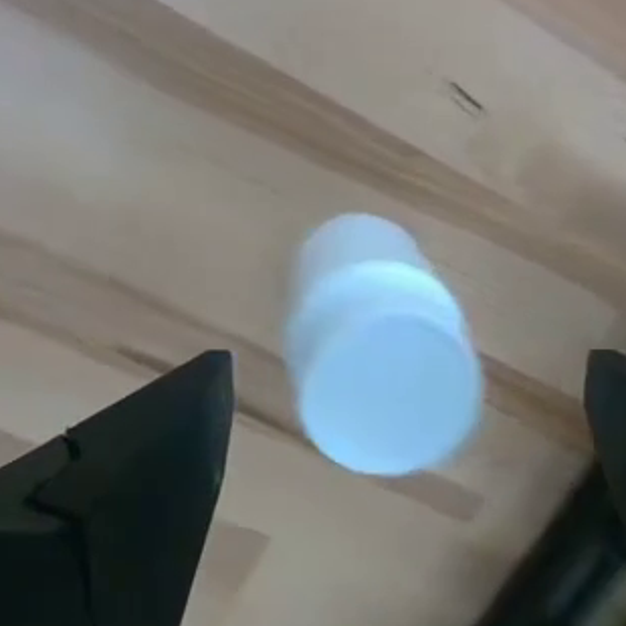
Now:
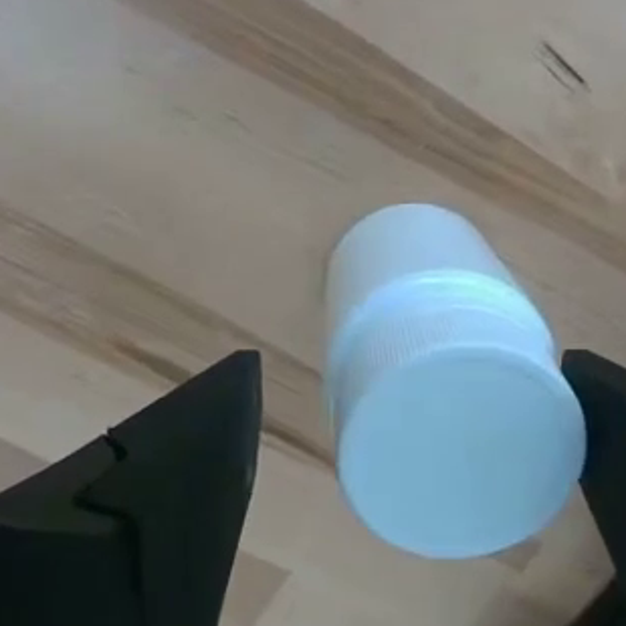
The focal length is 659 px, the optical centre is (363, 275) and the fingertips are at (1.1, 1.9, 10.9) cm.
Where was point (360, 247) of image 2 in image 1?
[313, 253]
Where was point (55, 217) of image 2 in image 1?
[53, 240]
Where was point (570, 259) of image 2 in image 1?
[483, 251]
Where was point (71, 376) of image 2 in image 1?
[77, 377]
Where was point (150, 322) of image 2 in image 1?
[142, 326]
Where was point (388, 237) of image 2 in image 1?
[334, 242]
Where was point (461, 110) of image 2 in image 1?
[388, 137]
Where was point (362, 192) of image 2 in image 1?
[312, 208]
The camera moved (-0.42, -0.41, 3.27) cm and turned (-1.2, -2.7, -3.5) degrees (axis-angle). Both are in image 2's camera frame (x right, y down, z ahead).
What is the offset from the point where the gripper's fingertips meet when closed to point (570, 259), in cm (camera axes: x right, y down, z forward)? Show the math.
In image 1: (483, 251)
Lens distortion: small
Corrected for the turn = (483, 251) rotated by (1.2, 2.7, 3.5) degrees = (517, 245)
Shift in x = 517 - 570 = -53 px
Pixels from centre = 517 - 363 = 154 px
Depth = (focal length * move right - pixels from centre * move ahead) / shift = (659 * (-0.42) - 154 * 3.27) / (-53) = (-276.78 - 503.58) / (-53) = -780.36 / (-53) = 14.7 cm
Right of the camera = (x - centre x) * depth / focal length = (570 - 363) * 14.7 / 659 = 4.6 cm
Down from the camera = (y - centre y) * depth / focal length = (259 - 275) * 14.7 / 659 = -0.4 cm
Offset = (right, down, depth) - fingertips = (4.6, -0.4, 14.7) - (1.1, 1.9, 10.9) = (3.5, -2.3, 3.8) cm
Between the fingers? no
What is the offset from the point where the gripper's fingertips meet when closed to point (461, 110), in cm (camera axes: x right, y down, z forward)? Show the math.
In image 1: (388, 137)
Lens distortion: small
Corrected for the turn = (388, 137) rotated by (1.2, 2.7, 3.5) degrees = (428, 125)
Shift in x = 428 - 461 = -33 px
Pixels from centre = 428 - 363 = 65 px
Depth = (focal length * move right - pixels from centre * move ahead) / shift = (659 * (-0.42) - 65 * 3.27) / (-33) = (-276.78 - 212.55) / (-33) = -489.33 / (-33) = 14.8 cm
Right of the camera = (x - centre x) * depth / focal length = (461 - 363) * 14.8 / 659 = 2.2 cm
Down from the camera = (y - centre y) * depth / focal length = (110 - 275) * 14.8 / 659 = -3.7 cm
Offset = (right, down, depth) - fingertips = (2.2, -3.7, 14.8) - (1.1, 1.9, 10.9) = (1.1, -5.6, 3.9) cm
Between the fingers? no
